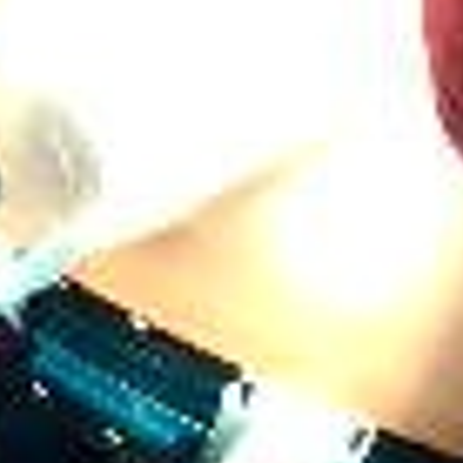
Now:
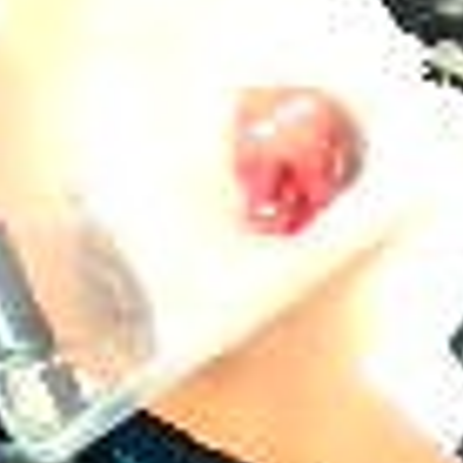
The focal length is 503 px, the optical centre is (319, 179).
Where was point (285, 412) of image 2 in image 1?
[235, 287]
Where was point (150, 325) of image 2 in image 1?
[98, 183]
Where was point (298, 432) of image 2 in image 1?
[248, 310]
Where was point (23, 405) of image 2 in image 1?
out of view
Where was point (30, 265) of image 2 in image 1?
out of view
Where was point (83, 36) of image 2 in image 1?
out of view
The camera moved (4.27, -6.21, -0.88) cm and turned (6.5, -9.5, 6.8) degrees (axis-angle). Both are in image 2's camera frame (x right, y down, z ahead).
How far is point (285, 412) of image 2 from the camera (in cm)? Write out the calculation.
Match in image 1: (235, 287)
Lens distortion: too large to triangulate
Depth by eye ≈ 41.6 cm
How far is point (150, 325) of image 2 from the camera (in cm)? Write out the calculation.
Match in image 1: (98, 183)
Lens distortion: too large to triangulate
Depth by eye ≈ 46.6 cm
